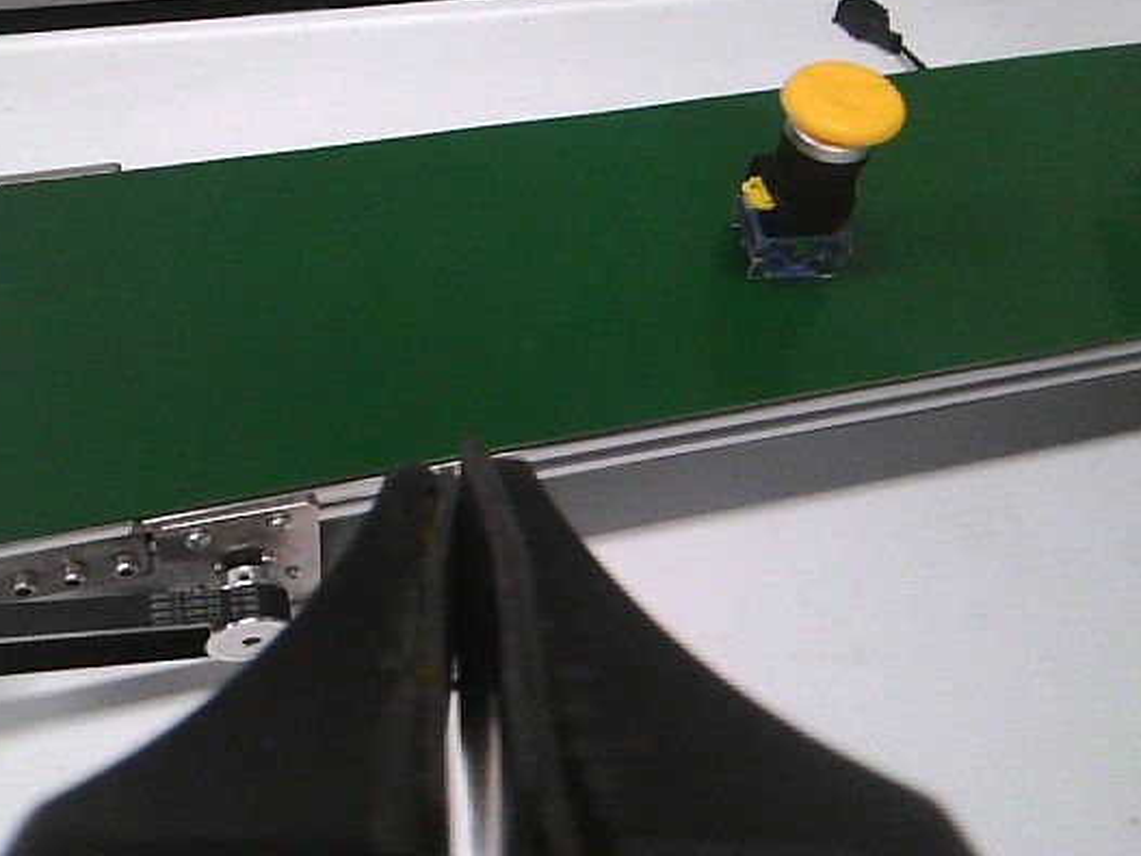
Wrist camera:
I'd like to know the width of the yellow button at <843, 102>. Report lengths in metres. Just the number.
0.037
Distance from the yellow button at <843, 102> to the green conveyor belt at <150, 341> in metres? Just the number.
0.239
